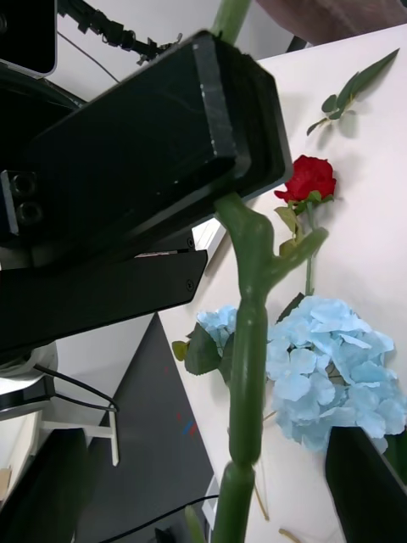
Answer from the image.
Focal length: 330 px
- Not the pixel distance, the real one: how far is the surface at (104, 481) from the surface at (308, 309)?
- Roughly 10.6 feet.
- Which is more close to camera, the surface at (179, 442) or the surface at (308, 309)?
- The surface at (308, 309).
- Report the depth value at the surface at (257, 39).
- Roughly 7.3 feet.
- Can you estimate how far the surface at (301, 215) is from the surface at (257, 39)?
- Roughly 7.4 feet.
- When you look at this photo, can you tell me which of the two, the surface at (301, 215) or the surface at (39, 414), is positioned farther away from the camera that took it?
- The surface at (39, 414).
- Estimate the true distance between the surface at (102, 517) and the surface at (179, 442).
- Roughly 4.4 feet.
